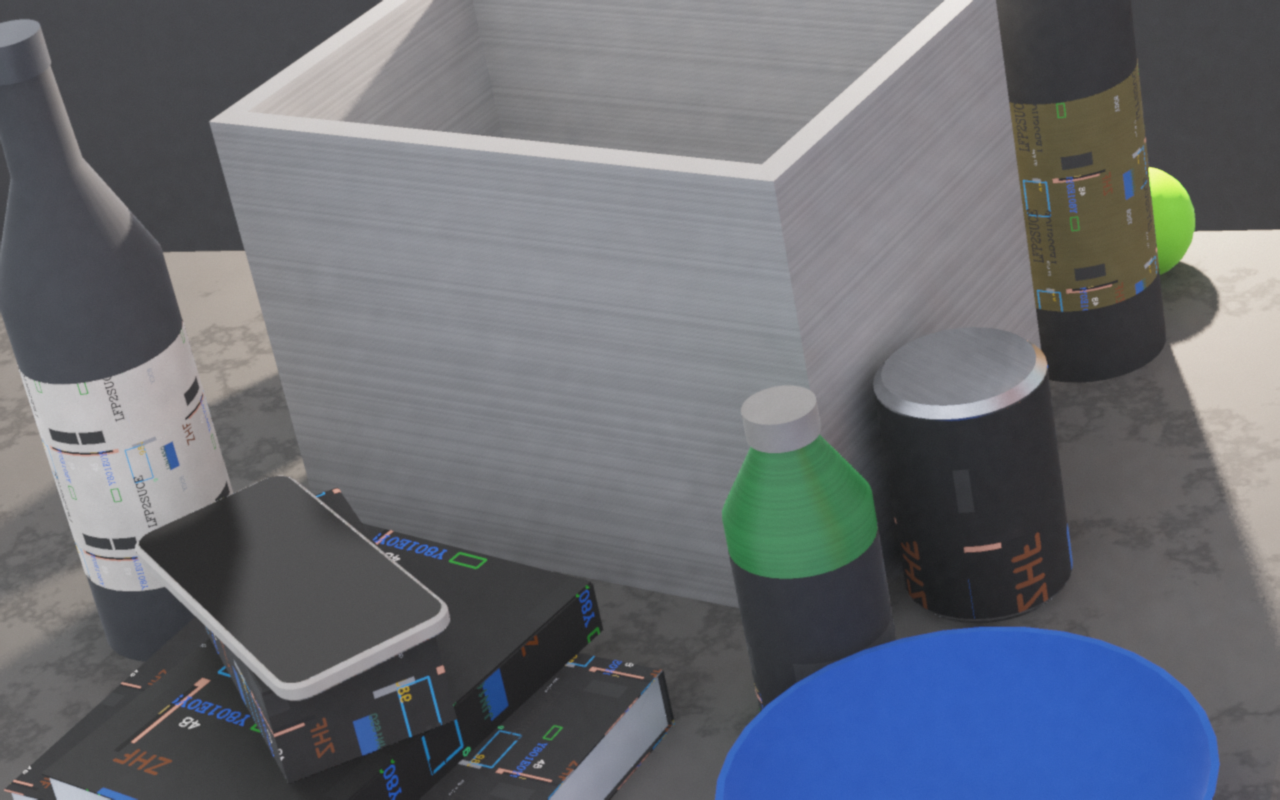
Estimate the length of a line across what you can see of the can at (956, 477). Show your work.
Actual span ≈ 7.2 cm
Edge pixels: (890, 487), (1059, 463)
Span in the image = √((1059 - 890)² + (487 - 463)²) = 171 px
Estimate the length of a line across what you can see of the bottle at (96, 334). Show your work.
Actual span ≈ 7.4 cm
Edge pixels: (16, 360), (179, 309)
Span in the image = √((179 - 16)² + (360 - 309)²) = 171 px
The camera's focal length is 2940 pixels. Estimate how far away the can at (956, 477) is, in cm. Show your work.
Depth = focal length · actual span / span in the image = 2940 · 7.2 / 171 = 123.8 cm
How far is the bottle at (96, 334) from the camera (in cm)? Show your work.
Depth = focal length · actual span / span in the image = 2940 · 7.4 / 171 = 127.2 cm
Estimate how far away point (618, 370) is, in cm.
128.0
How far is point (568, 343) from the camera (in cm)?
128.9
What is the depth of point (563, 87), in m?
1.470
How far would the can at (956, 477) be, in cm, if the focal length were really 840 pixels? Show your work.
Depth = focal length · actual span / span in the image = 840 · 7.2 / 171 = 35.4 cm
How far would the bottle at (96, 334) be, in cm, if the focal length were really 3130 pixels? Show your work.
Depth = focal length · actual span / span in the image = 3130 · 7.4 / 171 = 135.5 cm
